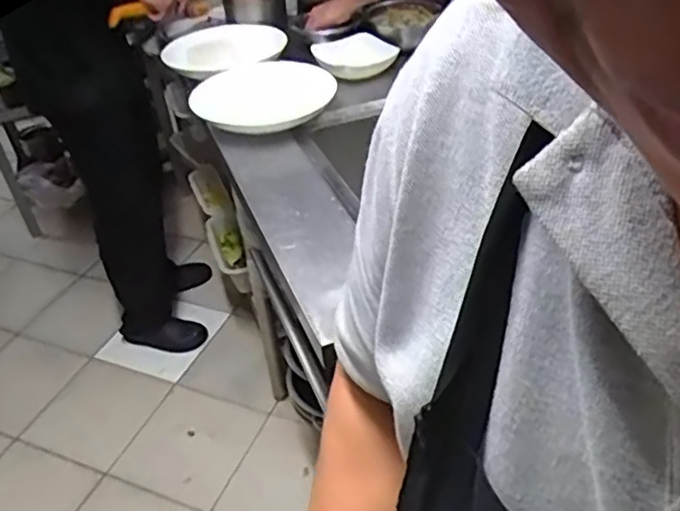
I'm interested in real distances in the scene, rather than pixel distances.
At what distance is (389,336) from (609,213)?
140mm

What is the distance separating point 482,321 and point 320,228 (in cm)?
65.1

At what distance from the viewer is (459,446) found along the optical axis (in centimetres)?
23.3

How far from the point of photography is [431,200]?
253mm

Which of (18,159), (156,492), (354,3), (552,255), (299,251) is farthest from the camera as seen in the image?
(18,159)

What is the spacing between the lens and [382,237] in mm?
311

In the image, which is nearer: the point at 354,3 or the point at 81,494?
the point at 354,3

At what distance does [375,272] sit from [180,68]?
954 mm

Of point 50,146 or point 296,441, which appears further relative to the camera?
point 50,146

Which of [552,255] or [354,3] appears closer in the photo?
[552,255]

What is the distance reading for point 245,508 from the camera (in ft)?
4.740

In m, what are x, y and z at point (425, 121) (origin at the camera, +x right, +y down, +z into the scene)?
(0.033, -0.052, 0.249)

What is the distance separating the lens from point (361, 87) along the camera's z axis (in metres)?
1.173

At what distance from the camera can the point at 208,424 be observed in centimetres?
165.2

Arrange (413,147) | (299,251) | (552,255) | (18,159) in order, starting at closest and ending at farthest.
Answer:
(552,255)
(413,147)
(299,251)
(18,159)

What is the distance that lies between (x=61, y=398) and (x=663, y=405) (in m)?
1.663

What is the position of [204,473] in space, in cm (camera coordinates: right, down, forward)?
(-32.5, 52.0, 153.1)

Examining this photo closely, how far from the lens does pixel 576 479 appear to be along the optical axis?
0.652 feet

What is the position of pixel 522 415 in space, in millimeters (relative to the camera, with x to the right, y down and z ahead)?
(59, 52, 209)

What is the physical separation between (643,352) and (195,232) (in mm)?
2232

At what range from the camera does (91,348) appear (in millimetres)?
2090

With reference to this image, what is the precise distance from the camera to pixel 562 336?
0.654ft

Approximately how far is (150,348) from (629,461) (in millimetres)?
1760
